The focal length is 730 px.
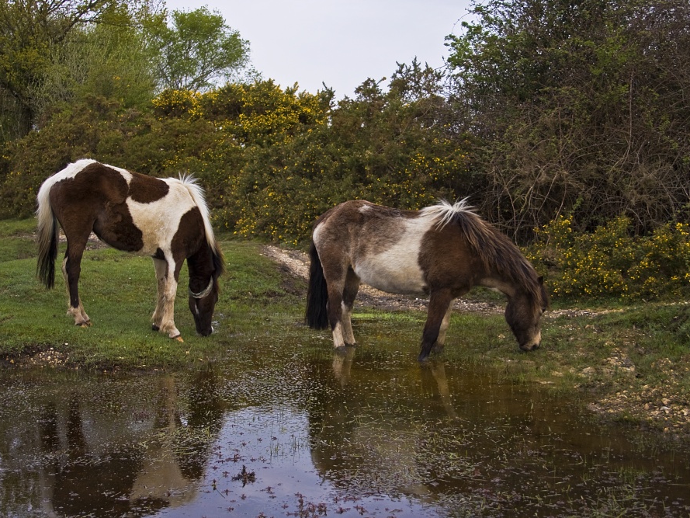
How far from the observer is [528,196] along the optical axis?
46.5 ft

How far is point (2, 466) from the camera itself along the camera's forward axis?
17.0 ft

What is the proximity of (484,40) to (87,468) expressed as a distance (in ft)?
45.4

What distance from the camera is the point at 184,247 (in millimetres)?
9301

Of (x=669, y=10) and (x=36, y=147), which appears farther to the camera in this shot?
(x=36, y=147)

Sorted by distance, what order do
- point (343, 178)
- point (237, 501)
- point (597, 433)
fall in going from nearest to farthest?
point (237, 501) → point (597, 433) → point (343, 178)

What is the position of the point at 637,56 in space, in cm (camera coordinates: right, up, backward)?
(556, 385, -1400)

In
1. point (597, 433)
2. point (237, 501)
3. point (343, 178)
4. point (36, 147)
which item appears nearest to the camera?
point (237, 501)

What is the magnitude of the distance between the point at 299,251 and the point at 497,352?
28.2 ft

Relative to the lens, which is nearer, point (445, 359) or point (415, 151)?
point (445, 359)

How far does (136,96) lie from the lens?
30.6 meters

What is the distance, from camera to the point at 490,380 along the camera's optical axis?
792 centimetres

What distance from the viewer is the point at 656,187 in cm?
1340

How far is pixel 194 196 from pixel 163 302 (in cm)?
142

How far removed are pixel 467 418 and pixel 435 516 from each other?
2.07 meters

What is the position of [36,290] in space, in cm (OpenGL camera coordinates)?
(-461, -47, -1079)

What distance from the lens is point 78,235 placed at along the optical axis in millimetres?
9031

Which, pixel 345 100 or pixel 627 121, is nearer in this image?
pixel 627 121

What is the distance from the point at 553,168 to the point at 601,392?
7.36 metres

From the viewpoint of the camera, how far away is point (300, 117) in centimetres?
2539

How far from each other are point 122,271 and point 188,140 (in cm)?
1145

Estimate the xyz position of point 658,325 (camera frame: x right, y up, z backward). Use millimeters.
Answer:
(3962, -834, -9323)

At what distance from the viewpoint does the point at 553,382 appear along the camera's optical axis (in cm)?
776
